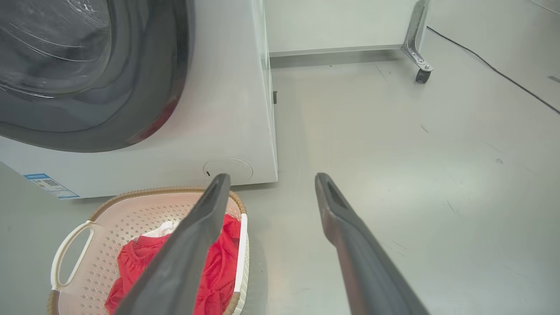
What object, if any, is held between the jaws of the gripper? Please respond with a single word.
Nothing

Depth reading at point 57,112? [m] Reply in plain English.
Approximately 0.317 m.

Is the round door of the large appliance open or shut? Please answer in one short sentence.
The round door appears to be shut.

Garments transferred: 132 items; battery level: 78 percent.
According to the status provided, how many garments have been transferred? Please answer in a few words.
132 items

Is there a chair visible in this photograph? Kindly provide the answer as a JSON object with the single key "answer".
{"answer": "no"}

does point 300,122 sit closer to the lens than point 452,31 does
yes

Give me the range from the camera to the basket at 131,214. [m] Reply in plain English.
That's 0.422 m.

